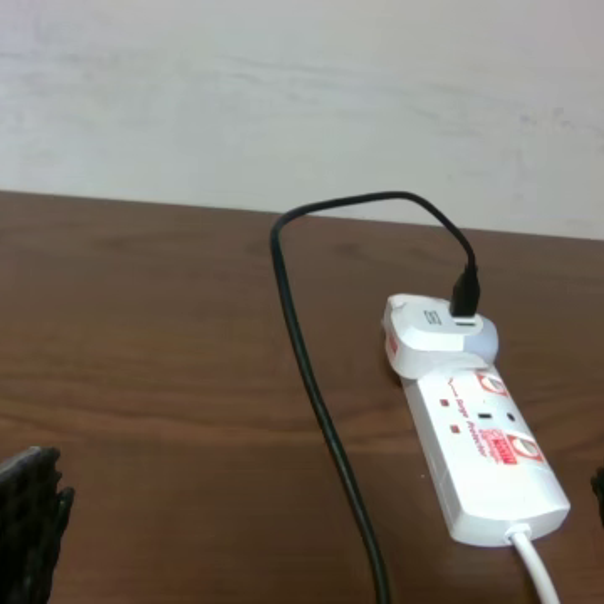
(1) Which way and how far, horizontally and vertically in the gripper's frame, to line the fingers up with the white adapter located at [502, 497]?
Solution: 0.094 m right; 0.135 m down
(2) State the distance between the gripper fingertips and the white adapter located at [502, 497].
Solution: 0.215 m
